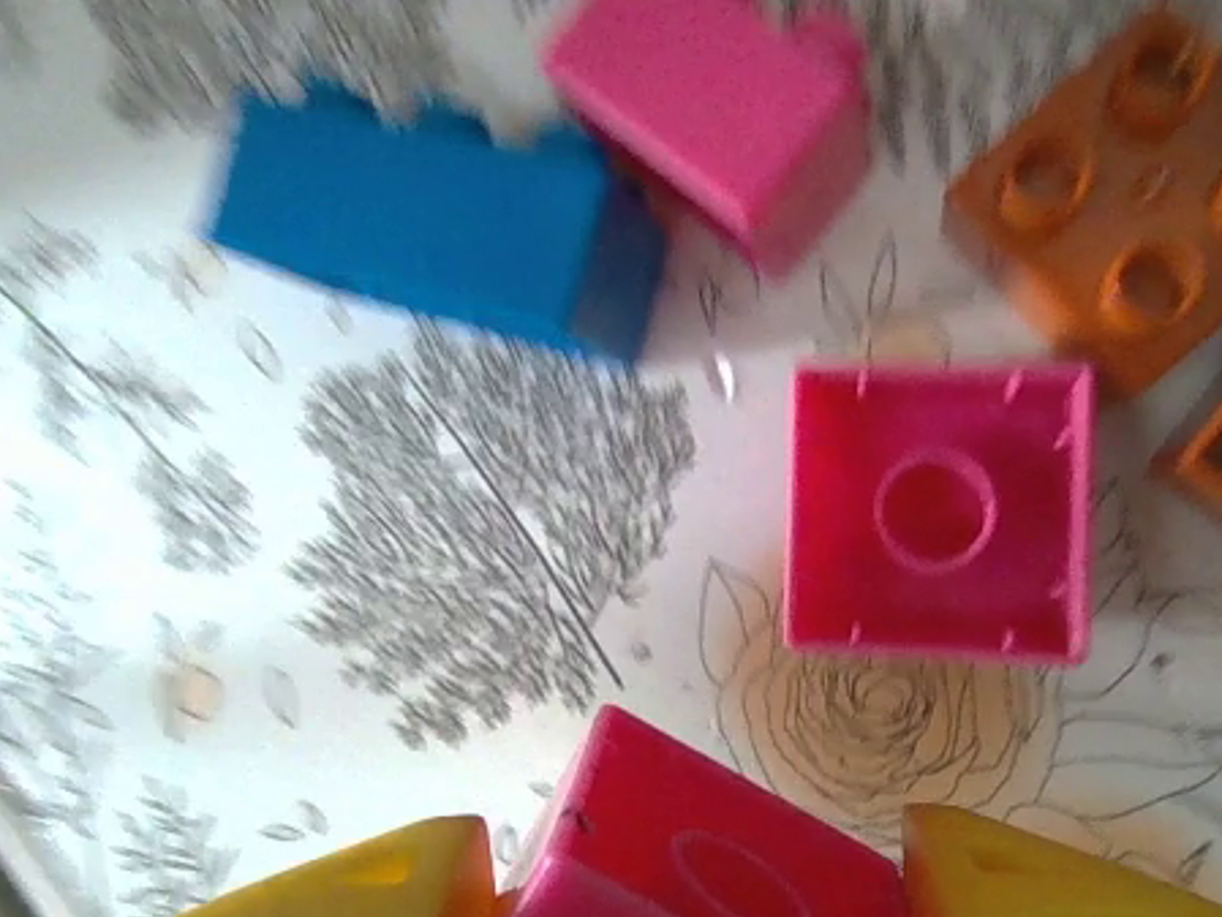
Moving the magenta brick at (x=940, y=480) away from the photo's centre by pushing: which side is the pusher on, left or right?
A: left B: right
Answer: A: left
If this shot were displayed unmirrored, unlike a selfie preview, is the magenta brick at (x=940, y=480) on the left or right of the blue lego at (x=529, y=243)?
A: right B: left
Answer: A: right
